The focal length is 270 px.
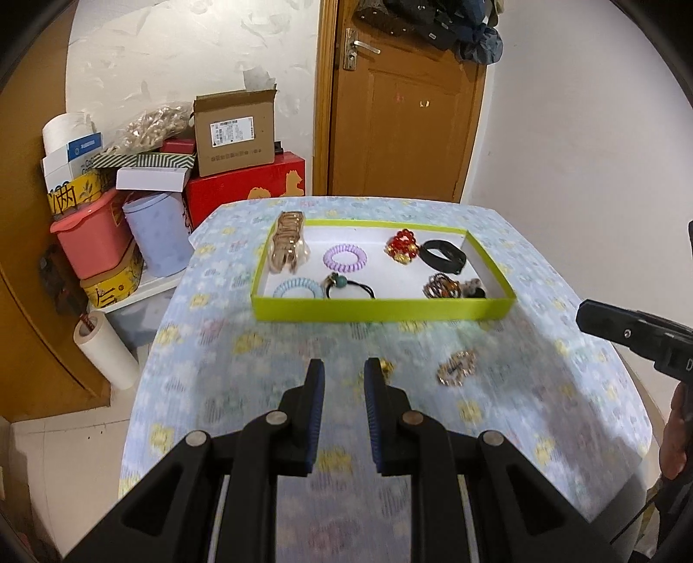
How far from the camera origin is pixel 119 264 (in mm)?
587

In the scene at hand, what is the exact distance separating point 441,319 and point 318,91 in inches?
37.17

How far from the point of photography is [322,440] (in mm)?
173

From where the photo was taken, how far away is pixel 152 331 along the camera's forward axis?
0.759 meters

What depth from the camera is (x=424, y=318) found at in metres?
0.261

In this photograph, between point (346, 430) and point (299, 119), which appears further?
point (299, 119)

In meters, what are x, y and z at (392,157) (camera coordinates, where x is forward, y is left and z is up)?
(1.061, -0.223, 0.627)

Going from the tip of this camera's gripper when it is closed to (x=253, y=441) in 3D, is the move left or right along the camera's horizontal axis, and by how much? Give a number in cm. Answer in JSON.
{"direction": "left", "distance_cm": 2.5}

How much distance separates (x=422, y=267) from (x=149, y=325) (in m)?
0.877

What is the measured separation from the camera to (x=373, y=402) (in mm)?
91

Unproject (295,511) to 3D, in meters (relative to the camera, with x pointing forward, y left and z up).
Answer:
(0.131, 0.031, -0.140)

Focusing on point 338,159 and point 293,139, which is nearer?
point 293,139

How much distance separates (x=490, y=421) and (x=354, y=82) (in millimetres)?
1079

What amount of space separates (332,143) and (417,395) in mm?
998

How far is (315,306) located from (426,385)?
120 mm

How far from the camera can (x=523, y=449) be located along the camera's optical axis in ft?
0.522

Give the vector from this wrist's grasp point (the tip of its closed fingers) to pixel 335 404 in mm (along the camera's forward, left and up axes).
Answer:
(65, 5, -48)

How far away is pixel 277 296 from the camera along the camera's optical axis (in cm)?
27.4

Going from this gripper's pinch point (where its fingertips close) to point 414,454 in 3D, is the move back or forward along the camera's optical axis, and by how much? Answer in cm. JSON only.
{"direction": "back", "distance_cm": 6.4}

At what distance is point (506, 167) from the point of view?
3.653 ft

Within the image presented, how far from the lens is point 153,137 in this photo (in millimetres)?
468

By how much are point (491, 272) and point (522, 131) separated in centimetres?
125.7

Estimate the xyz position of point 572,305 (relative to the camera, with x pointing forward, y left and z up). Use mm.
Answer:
(302, -360, -12)

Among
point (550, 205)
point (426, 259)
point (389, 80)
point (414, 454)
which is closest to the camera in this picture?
point (414, 454)

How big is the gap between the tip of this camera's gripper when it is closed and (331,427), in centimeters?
8.0

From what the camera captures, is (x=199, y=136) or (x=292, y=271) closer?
(x=292, y=271)

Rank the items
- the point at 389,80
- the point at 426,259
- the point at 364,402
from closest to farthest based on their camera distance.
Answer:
1. the point at 364,402
2. the point at 426,259
3. the point at 389,80
